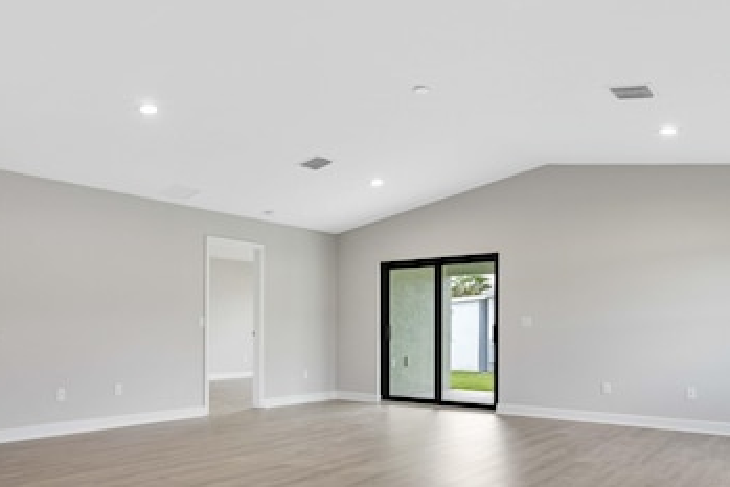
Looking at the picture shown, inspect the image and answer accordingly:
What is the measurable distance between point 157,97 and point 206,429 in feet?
11.4

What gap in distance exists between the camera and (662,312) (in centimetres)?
693

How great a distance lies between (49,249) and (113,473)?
2698 mm

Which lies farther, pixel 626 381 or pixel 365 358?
pixel 365 358

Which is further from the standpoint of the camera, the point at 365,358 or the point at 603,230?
the point at 365,358

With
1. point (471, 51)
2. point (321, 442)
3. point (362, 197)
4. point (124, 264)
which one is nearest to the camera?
point (471, 51)

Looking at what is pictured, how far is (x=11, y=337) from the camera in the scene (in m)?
5.82

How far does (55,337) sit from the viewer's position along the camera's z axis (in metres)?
6.17

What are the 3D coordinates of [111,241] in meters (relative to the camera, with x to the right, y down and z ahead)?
(-2.70, 0.00, 6.80)

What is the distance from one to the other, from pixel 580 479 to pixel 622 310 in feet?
10.2

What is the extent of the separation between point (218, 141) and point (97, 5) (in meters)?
2.29

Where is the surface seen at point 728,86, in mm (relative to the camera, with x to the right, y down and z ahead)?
(2465, -1036, 4642)

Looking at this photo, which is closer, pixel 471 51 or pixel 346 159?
pixel 471 51

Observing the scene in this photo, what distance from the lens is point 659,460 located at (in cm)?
517

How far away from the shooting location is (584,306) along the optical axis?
743 cm

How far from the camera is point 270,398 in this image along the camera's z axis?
334 inches

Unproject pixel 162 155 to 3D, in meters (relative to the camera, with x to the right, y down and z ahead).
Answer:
(-1.88, -0.79, 6.02)

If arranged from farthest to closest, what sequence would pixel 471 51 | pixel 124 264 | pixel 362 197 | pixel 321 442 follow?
pixel 362 197, pixel 124 264, pixel 321 442, pixel 471 51

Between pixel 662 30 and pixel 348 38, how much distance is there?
1805 mm

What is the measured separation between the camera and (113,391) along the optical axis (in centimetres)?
662

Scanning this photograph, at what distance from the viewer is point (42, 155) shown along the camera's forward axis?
5.75 meters

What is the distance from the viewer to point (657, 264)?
7.02 metres

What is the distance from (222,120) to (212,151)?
77cm
